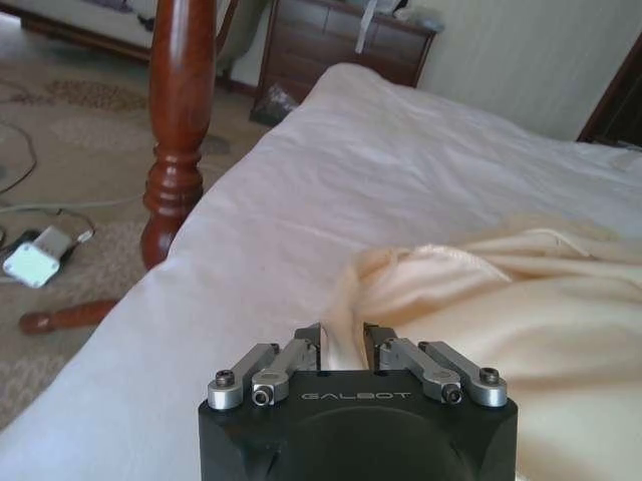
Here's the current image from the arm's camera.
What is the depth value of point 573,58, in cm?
317.4 cm or so.

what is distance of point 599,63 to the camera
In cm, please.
Point 599,63 sits about 317.2 cm away.

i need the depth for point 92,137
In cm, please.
190.0 cm or so.

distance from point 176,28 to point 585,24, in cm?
The distance is about 365.2 cm.

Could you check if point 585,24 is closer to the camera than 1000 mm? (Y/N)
N.

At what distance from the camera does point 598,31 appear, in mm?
3069 mm from the camera.

